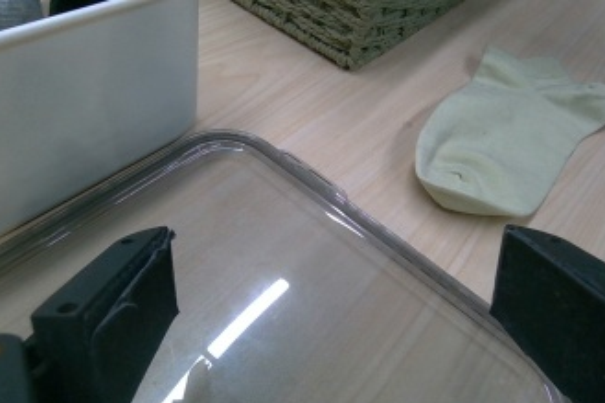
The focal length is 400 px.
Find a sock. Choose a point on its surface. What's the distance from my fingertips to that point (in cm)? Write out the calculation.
Where the fingertips would meet: at (332, 243), depth ≈ 11.2 cm
Sock: at (506, 129), depth ≈ 24.2 cm
Ahead = object depth - fingertip depth = 24.2 - 11.2 = 13.0 cm
Right of the fingertips ≈ 11.9 cm
Down from the fingertips ≈ -6.2 cm
Straight-line distance = √(ahead² + right² + down²) = √(13.0² + 11.9² + (-6.2)²) = 18.7 cm
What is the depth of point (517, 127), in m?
0.25
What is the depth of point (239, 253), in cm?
16.5
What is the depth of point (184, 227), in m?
0.17
